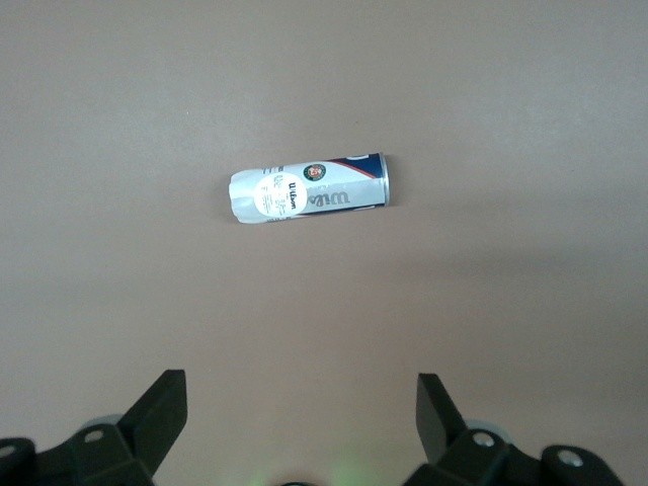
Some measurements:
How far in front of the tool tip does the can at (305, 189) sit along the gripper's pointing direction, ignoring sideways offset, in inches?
14.2
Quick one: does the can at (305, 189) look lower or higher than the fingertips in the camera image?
higher
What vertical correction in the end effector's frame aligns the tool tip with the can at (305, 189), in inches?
up by 4.2
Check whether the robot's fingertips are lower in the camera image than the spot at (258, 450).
no
